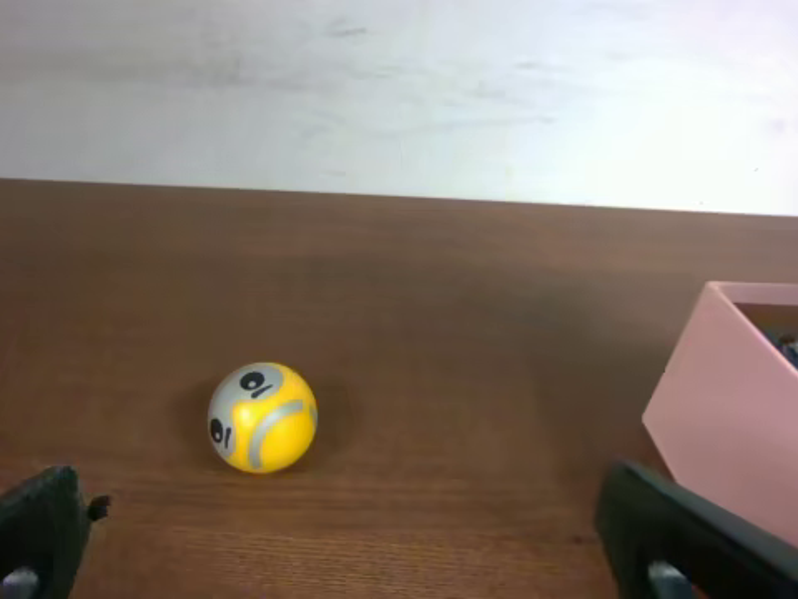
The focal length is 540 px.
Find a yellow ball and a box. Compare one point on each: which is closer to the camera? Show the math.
Yellow ball: pixel (263, 406), depth ≈ 27.4 cm
Box: pixel (762, 448), depth ≈ 21.3 cm
Compare the depths: 21.3 < 27.4
Closer: box
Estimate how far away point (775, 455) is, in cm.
20.6
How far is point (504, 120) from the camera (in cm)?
56.8
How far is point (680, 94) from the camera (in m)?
0.54
